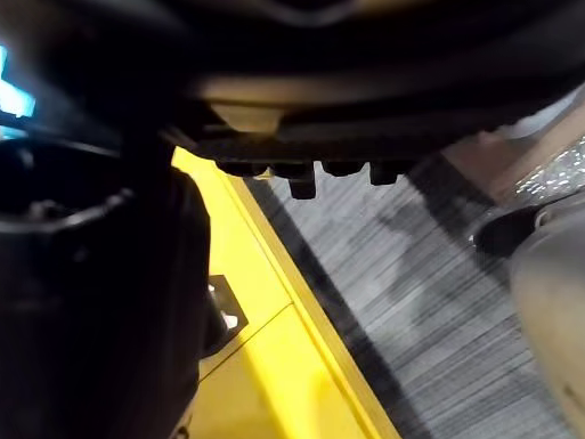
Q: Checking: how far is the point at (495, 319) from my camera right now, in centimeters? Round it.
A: Estimated at 61 cm.
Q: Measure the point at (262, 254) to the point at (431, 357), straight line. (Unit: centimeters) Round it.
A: roughly 39 cm
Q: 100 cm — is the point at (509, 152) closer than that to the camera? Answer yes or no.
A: yes
